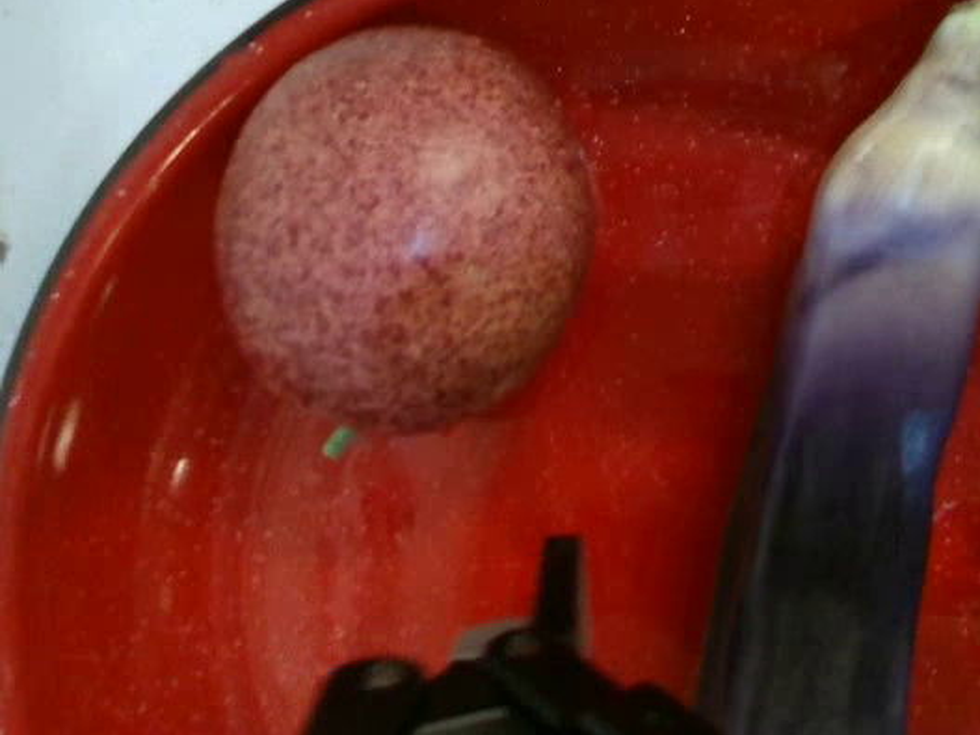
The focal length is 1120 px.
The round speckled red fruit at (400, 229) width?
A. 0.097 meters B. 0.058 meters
B. 0.058 meters
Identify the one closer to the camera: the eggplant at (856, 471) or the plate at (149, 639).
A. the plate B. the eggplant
B. the eggplant
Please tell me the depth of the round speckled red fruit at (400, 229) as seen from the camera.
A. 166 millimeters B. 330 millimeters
A. 166 millimeters
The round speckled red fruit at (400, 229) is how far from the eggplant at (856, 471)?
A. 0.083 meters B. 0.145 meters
A. 0.083 meters
